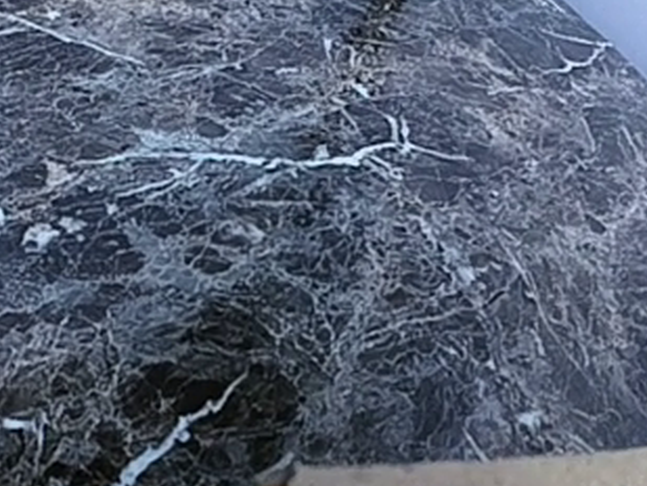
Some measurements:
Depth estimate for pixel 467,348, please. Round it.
about 32 centimeters
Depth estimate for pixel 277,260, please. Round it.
about 31 centimeters
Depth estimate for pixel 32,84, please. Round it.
about 32 centimeters
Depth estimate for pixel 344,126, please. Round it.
about 39 centimeters
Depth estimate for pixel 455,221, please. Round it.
about 38 centimeters
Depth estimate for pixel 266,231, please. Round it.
about 32 centimeters
